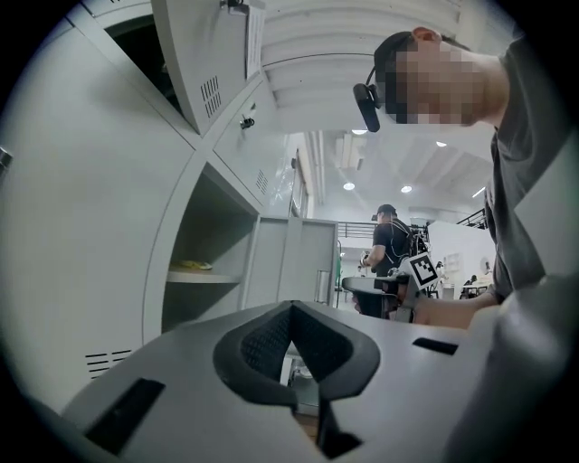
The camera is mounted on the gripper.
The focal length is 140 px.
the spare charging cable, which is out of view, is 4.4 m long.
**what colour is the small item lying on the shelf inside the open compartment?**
yellow

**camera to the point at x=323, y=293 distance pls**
36.2 cm

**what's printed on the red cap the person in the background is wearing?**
the cap is dark, not red.

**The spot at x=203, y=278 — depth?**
28.5 cm

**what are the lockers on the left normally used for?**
they're used for storing belongings or supplies.

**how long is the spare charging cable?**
the spare charging cable is 4.4 m long.

